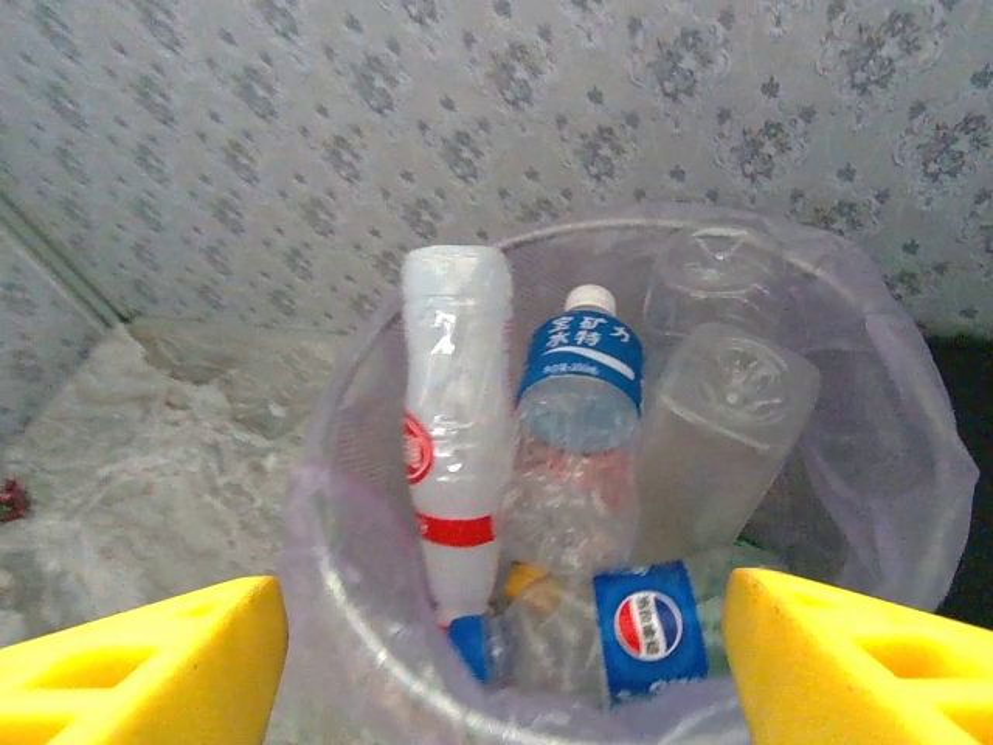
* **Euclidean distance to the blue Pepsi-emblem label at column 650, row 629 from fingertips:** 0.180 metres
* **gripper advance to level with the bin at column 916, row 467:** 0.110 metres
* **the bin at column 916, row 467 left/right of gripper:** right
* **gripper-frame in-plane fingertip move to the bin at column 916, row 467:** right by 0.149 metres, down by 0.051 metres
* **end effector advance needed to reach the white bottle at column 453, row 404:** 0.187 metres
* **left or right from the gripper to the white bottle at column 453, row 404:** left
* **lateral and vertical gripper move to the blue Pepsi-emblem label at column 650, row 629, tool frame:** right by 0.062 metres, down by 0.129 metres
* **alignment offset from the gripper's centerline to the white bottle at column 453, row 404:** left by 0.022 metres, down by 0.065 metres
